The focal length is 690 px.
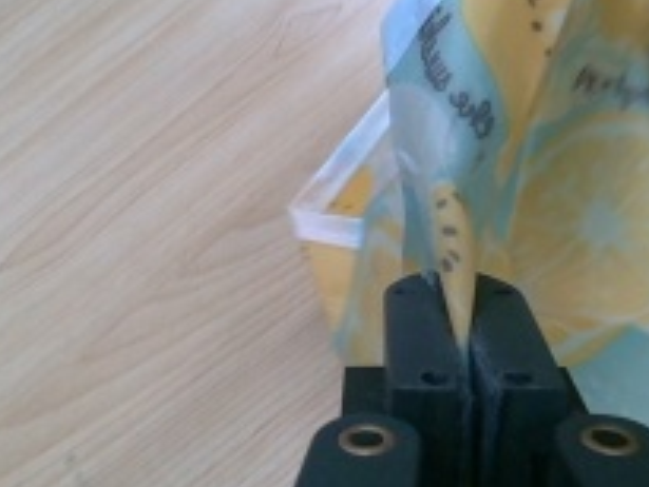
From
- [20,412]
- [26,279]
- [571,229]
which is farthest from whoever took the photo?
[26,279]

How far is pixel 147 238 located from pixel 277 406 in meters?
0.079

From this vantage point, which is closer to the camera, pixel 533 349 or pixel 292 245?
pixel 533 349

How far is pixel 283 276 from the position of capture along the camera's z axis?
0.694ft

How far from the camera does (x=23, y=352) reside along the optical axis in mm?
227

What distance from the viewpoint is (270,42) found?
266mm

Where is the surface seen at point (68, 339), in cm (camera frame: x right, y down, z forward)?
(-8.1, 3.1, 22.4)

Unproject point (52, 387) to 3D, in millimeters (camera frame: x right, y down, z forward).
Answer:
(-84, 45, 217)

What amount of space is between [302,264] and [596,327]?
8.8 cm

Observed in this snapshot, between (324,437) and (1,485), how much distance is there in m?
0.170

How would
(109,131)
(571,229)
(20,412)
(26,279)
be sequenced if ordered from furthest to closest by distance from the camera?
(109,131)
(26,279)
(20,412)
(571,229)

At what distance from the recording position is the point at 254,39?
27.0 centimetres

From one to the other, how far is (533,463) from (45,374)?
0.599ft

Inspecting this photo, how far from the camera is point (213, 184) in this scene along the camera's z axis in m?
0.239

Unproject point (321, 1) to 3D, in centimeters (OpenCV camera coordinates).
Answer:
(0.0, -9.2, 26.9)

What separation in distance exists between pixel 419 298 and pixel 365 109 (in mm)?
142

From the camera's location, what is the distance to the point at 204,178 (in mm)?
241

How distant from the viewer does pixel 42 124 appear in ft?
0.920

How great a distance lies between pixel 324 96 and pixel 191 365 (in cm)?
10.3

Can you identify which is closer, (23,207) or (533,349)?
(533,349)

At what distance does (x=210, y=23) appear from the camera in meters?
0.282

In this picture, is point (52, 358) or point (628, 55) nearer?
point (628, 55)

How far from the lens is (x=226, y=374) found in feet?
0.658
